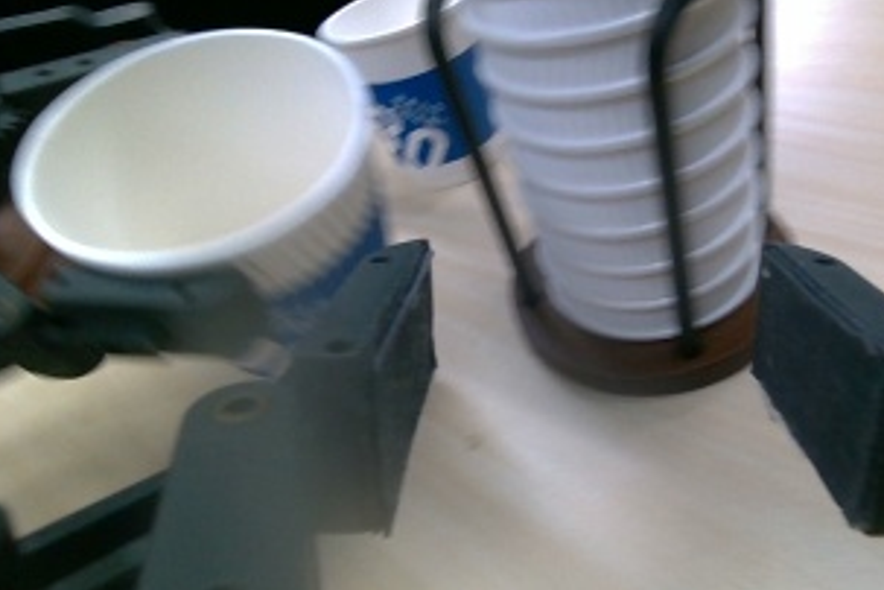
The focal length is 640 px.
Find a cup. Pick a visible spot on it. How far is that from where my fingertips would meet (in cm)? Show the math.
Where the fingertips would meet: pixel (588, 283), depth ~ 11.2 cm
Cup: pixel (194, 167), depth ~ 17.6 cm
Ahead = object depth - fingertip depth = 17.6 - 11.2 = 6.4 cm
Right of the fingertips ~ -10.5 cm
Down from the fingertips ~ -2.8 cm
Total distance = sqrt(ahead**2 + right**2 + down**2) = sqrt(6.4**2 + (-10.5)**2 + (-2.8)**2) = 12.6 cm
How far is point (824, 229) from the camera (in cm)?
24.9
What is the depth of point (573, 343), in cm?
22.1
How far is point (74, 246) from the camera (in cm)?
13.1
